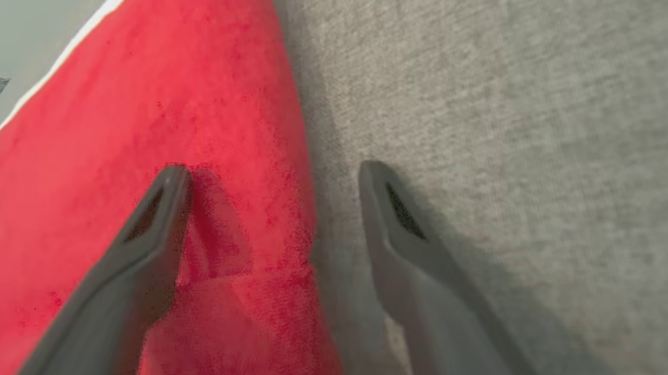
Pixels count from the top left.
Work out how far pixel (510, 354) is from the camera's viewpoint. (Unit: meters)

0.071

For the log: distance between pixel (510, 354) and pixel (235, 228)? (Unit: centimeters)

5.8

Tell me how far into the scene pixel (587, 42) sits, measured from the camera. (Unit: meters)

0.090

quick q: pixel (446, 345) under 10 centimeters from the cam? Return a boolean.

True

